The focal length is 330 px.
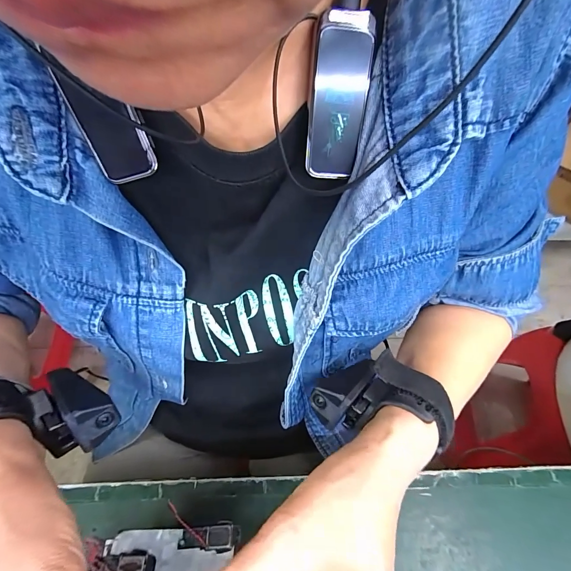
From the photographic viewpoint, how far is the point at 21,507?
0.146 metres

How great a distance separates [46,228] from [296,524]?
19.6cm

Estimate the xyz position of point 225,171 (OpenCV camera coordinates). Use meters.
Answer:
(-0.030, -0.056, 0.164)

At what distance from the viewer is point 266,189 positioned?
0.176m

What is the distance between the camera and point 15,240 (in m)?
0.209

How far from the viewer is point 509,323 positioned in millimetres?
280

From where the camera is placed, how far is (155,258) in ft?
0.655

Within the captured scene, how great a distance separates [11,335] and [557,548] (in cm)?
46.4

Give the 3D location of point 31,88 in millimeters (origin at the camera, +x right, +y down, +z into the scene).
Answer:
(-106, -82, 141)

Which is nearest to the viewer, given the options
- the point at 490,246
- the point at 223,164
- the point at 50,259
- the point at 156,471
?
the point at 223,164

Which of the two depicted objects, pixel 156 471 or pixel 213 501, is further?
pixel 156 471

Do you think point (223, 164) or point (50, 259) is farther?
point (50, 259)

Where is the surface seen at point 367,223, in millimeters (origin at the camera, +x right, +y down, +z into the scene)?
(36, -27, 145)

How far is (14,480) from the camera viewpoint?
0.154 meters

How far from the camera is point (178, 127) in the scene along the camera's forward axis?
15.5 centimetres

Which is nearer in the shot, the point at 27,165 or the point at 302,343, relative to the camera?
the point at 27,165

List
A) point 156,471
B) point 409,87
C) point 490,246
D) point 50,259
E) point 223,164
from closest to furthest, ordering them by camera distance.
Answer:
point 409,87 < point 223,164 < point 50,259 < point 490,246 < point 156,471

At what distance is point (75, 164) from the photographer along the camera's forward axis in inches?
6.15

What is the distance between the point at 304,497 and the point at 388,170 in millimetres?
160

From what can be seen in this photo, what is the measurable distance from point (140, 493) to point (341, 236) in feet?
0.866

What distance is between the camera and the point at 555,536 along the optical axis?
0.251m

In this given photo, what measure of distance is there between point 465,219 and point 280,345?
0.147 m

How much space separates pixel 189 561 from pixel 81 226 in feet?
0.719
